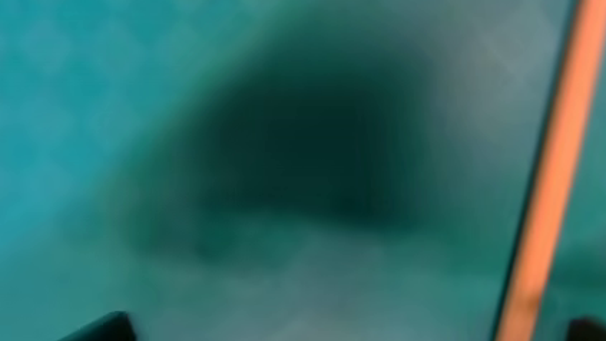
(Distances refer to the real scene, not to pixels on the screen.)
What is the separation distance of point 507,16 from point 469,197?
4.3cm

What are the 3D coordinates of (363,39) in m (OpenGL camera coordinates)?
(0.014, 0.031, -0.109)

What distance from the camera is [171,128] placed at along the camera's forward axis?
0.396ft

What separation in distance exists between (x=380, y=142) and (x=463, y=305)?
0.150 ft

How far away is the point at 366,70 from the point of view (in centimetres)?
11.0

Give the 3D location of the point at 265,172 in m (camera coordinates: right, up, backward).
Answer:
(-0.009, -0.001, -0.118)

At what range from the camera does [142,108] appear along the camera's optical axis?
12.1 cm

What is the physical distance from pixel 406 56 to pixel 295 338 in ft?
0.25

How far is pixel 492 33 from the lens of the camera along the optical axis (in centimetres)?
10.3

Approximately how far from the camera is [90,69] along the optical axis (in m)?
0.12

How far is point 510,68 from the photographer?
4.08 inches

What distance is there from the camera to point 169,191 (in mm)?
123

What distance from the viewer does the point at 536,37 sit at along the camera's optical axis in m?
0.10

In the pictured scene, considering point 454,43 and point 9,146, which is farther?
point 9,146

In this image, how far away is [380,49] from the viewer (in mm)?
109

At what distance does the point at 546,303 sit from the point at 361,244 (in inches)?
1.87

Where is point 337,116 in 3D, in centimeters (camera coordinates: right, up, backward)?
(0.9, 1.3, -11.3)

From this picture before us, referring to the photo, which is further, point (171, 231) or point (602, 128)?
point (171, 231)

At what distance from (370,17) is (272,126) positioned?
0.04 meters

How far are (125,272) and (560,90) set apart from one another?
0.12 meters
